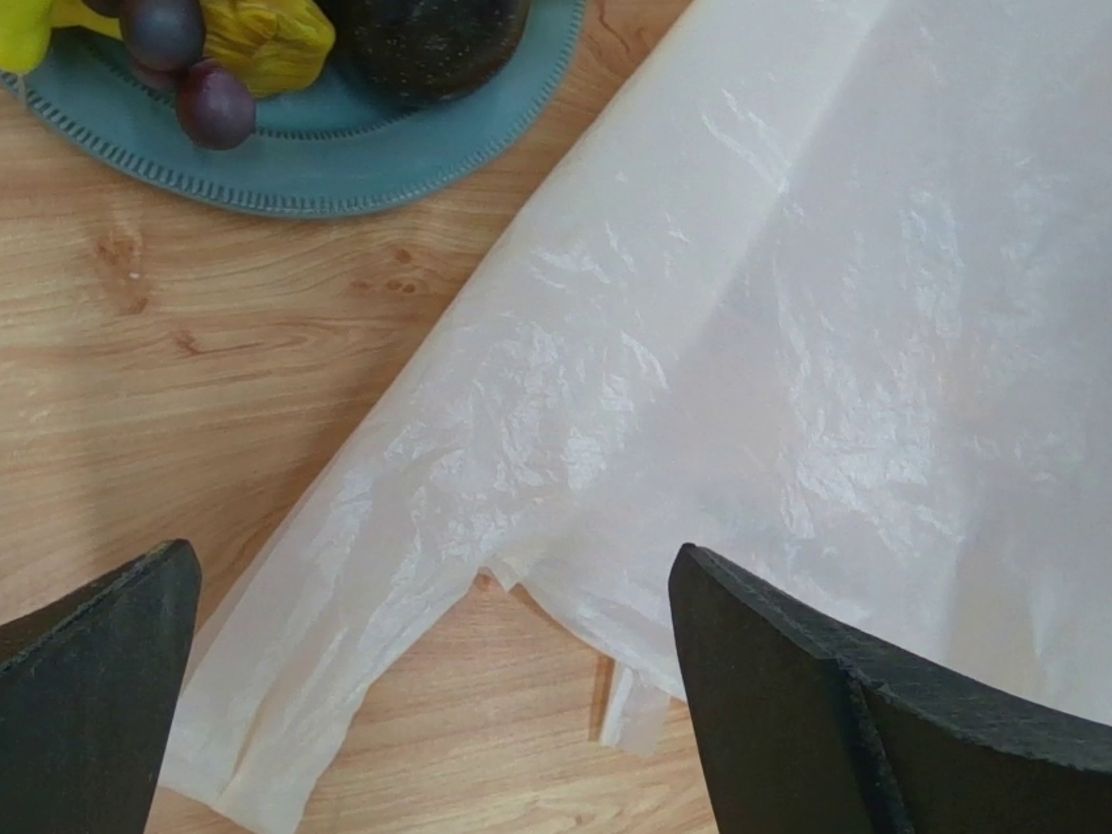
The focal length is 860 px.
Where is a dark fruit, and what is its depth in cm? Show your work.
Location: (212, 101)
Endpoints: (187, 135), (240, 83)
Size in the image = √((240 − 187)² + (135 − 83)²) = 74 px
Actual size ≈ 1.9 cm
Depth = focal length × actual size / size in the image = 860 × 1.9 / 74 = 22.1 cm
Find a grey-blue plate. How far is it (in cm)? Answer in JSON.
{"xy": [341, 156], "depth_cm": 27.2}
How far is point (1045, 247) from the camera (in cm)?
37.7
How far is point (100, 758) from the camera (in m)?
0.107
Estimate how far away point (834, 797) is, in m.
0.089
